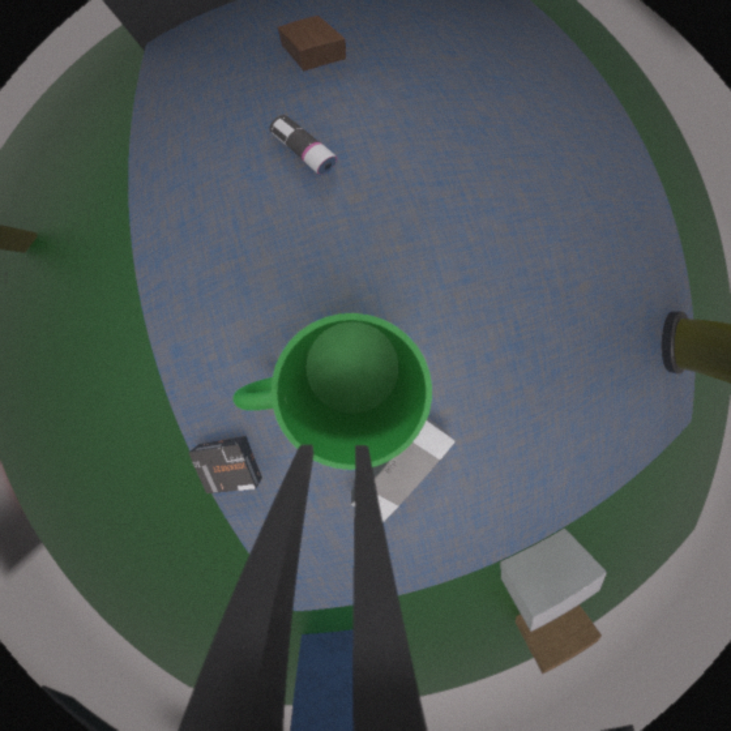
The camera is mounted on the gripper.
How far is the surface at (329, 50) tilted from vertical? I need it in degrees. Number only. 1
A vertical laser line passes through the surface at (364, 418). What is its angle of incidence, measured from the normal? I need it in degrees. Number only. 89
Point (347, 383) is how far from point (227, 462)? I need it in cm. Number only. 12.2
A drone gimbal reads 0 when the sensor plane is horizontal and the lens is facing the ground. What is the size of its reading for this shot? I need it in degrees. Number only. 8
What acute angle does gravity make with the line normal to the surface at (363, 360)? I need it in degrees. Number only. 0
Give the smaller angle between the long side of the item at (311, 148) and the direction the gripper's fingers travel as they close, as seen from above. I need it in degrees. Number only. 49
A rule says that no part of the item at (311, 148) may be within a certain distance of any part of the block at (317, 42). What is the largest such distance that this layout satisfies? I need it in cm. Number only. 8.5
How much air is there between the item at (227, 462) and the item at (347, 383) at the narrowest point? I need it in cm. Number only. 5.3
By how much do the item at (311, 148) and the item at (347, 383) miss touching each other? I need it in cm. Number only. 12.3
